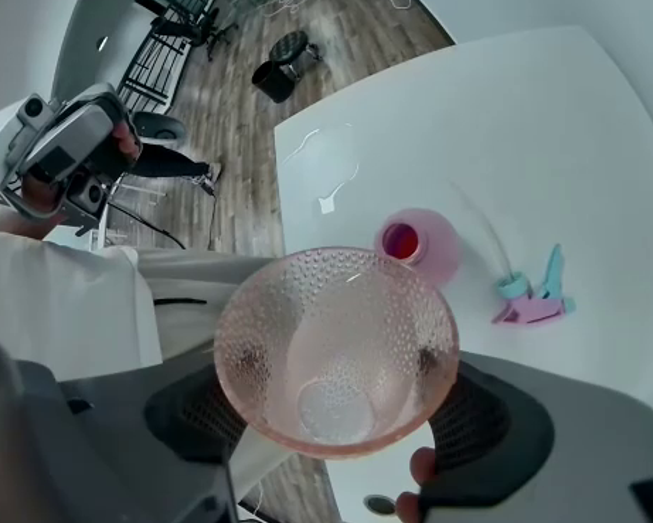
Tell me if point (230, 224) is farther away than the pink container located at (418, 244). yes
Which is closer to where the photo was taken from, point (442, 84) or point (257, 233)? point (442, 84)
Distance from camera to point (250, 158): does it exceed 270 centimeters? no
